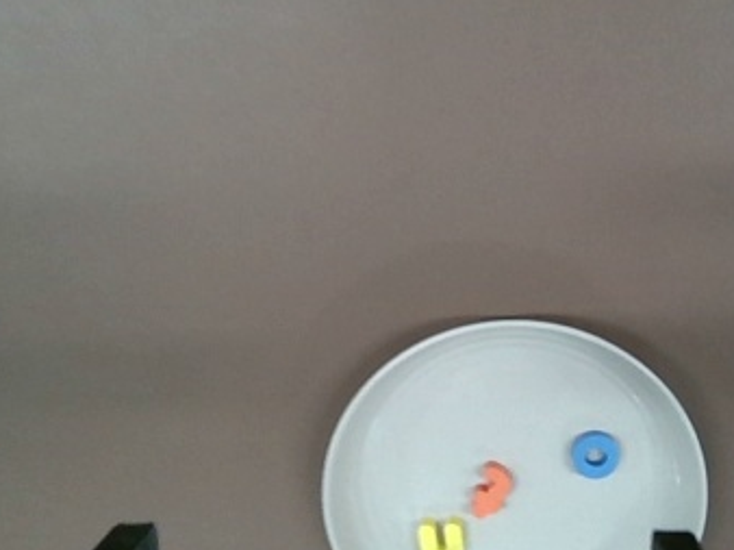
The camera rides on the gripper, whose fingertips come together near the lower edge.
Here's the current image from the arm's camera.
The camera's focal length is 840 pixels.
Would lining up on the plate at 517,394 mean heading right?
Options: No | Yes
Yes

Estimate the distance between the camera and the plate at 517,394.
Options: 1.642 metres | 0.851 metres | 3.168 metres | 0.441 metres
0.441 metres

